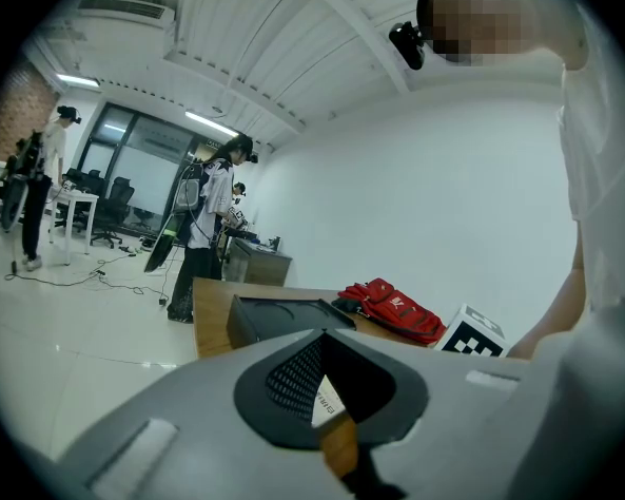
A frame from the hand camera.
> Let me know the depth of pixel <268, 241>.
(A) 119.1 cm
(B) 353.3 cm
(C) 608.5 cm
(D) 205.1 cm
(D)
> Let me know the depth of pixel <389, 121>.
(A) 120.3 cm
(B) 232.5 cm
(A)
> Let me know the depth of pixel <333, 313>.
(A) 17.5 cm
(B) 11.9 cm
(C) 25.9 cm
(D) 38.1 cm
(D)
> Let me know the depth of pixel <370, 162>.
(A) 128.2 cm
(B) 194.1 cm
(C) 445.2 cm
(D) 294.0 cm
(A)
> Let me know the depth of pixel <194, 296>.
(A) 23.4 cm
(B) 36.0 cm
(B)
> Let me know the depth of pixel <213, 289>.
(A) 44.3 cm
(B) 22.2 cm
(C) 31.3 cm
(A)
